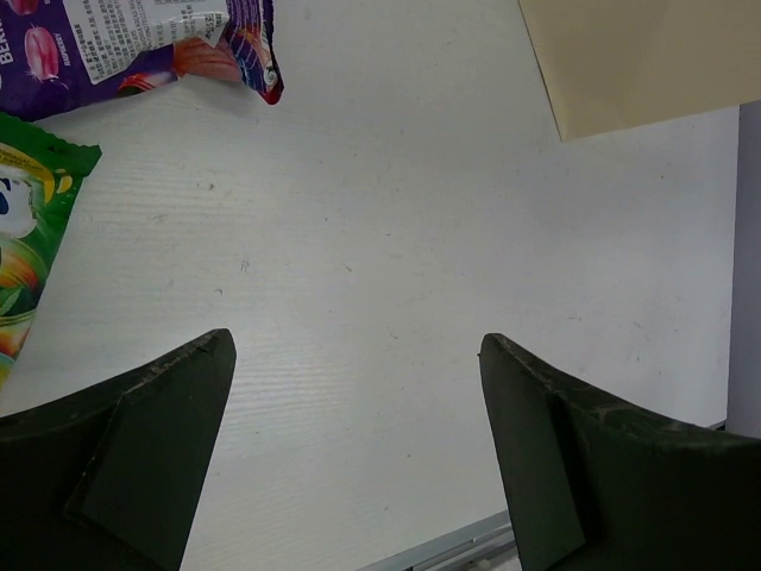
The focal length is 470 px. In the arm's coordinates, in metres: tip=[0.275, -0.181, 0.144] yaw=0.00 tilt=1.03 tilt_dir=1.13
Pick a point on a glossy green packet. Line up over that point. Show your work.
Glossy green packet: at (43, 169)
Where the gripper would land: (228, 320)
Gap right in the picture ≈ -0.084 m
Gap up in the picture ≈ 0.068 m
Picture right, in the arm's axes = (cos(yaw), sin(yaw)) = (cos(0.00), sin(0.00)) = (1.000, 0.000)
Picture up, in the arm's axes = (-sin(yaw), cos(yaw)) = (0.000, 1.000)
Move = gap right × picture right + gap up × picture up = -0.084 × (1.000, 0.000) + 0.068 × (0.000, 1.000) = (-0.084, 0.068) m
Goal = tip + move = (0.275, -0.181) + (-0.084, 0.068) = (0.191, -0.113) m
Length of the move = √((-0.084)² + 0.068²) = 0.108 m
Lined up before the move (within 0.02 m)? 0.108 ≥ 0.02, so no
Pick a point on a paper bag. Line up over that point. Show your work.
Paper bag: at (622, 62)
Where the gripper would land: (228, 320)
Gap right in the picture ≈ 0.252 m
Gap up in the picture ≈ 0.179 m
Picture right, in the arm's axes = (cos(yaw), sin(yaw)) = (cos(0.00), sin(0.00)) = (1.000, 0.000)
Picture up, in the arm's axes = (-sin(yaw), cos(yaw)) = (0.000, 1.000)
Move = gap right × picture right + gap up × picture up = 0.252 × (1.000, 0.000) + 0.179 × (0.000, 1.000) = (0.252, 0.179) m
Goal = tip + move = (0.275, -0.181) + (0.252, 0.179) = (0.527, -0.002) m
Length of the move = √(0.252² + 0.179²) = 0.309 m
Lined up before the move (within 0.02 m)? 0.309 ≥ 0.02, so no
